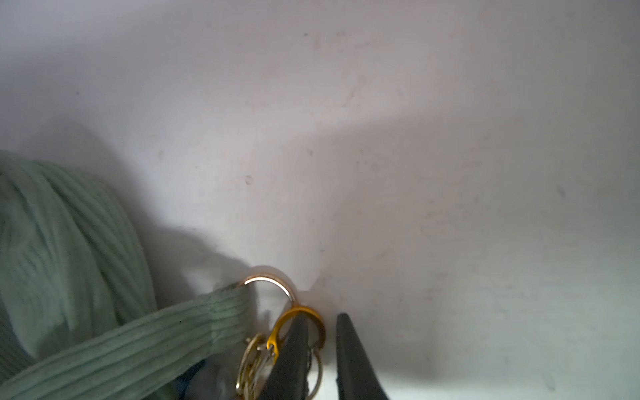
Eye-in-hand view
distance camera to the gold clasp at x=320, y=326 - 9.1 cm
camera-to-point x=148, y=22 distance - 9.5 cm
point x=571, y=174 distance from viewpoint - 7.7 cm
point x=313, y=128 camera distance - 8.8 cm
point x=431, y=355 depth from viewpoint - 8.8 cm
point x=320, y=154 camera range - 8.9 cm
